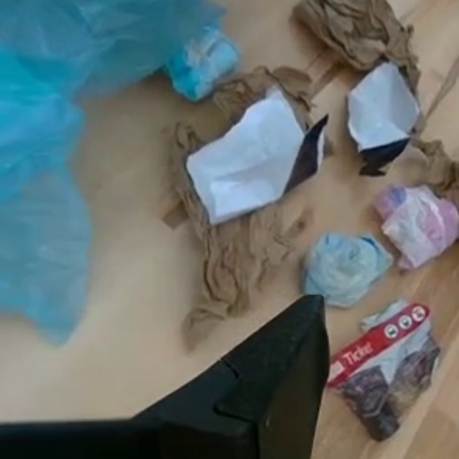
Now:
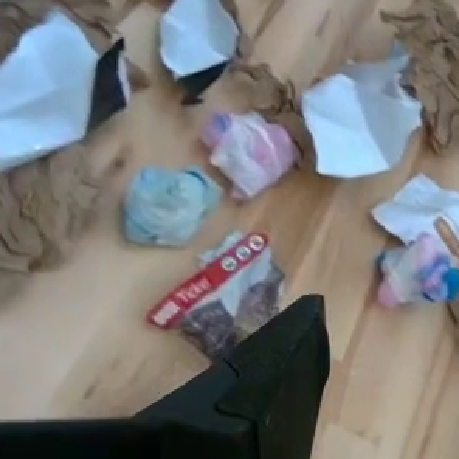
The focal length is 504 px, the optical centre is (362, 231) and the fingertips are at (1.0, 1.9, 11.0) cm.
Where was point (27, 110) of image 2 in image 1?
[244, 174]
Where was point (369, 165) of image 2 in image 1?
out of view
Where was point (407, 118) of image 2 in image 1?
out of view
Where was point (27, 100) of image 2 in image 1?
[245, 165]
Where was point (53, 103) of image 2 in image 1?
[264, 168]
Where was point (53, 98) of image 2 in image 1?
[265, 164]
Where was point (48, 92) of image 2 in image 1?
[263, 159]
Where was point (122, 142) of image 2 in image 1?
[305, 204]
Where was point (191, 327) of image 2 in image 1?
[353, 390]
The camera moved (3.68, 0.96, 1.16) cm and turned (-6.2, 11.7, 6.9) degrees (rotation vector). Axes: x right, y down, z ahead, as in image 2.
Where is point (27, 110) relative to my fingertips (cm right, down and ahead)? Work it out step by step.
Match in image 1: (244, 174)
Lens distortion: small
Without the rotation = (244, 174) rotated by (6.2, -11.7, -6.9) degrees = (115, 134)
Disparity in x = 115 − 27 = 88 px
Pixels from centre = 115 − 362 = -247 px
Depth = (focal length × move right − pixels from centre × move ahead) / disparity = (504 × 3.68 − (-247) × 1.16) / 88 = (1854.72 − (-286.52)) / 88 = 2141.24 / 88 = 24.3 cm
Right of the camera ≈ -16.4 cm
Down from the camera ≈ -5.9 cm
From the fingertips = (right, down, depth) − fingertips = (-16.4, -5.9, 24.3) − (1.0, 1.9, 11.0) = (-17.4, -7.8, 13.3) cm
Would the fingertips close on that exact spot? no
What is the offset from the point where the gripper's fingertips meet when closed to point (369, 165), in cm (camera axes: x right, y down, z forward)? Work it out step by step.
Match in image 1: out of view, so can't triangulate
Estimated depth ≈ 33.7 cm
Right of the camera = (x − centre x) × depth / focal length = (369 − 362) × 33.7 / 504 = 0.5 cm
Down from the camera = (y − centre y) × depth / focal length = (165 − 231) × 33.7 / 504 = -4.4 cm
From the fingertips = (right, down, depth) − fingertips = (0.5, -4.4, 33.7) − (1.0, 1.9, 11.0) = (-0.5, -6.3, 22.7) cm
Would the fingertips close on that exact spot? no
